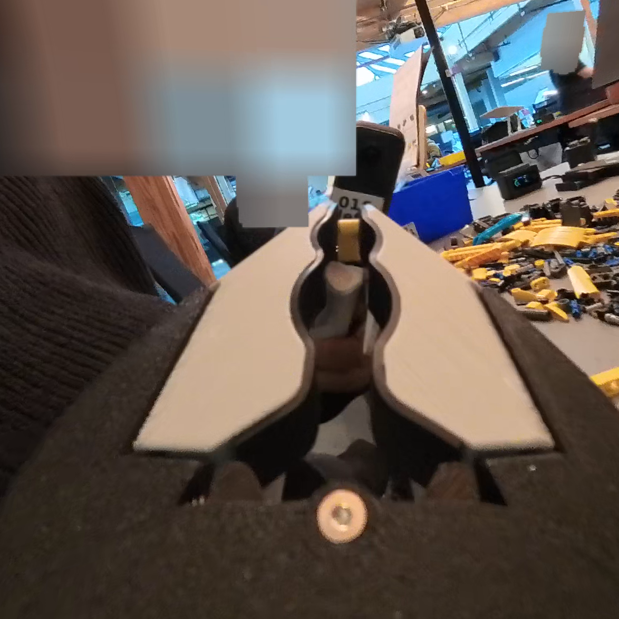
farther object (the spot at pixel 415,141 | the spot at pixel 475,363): the spot at pixel 415,141
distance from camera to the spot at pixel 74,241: 0.29 metres
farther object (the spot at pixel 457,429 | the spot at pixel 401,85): the spot at pixel 401,85
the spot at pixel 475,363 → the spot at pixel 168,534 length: 0.05 metres
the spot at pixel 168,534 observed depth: 0.06 metres
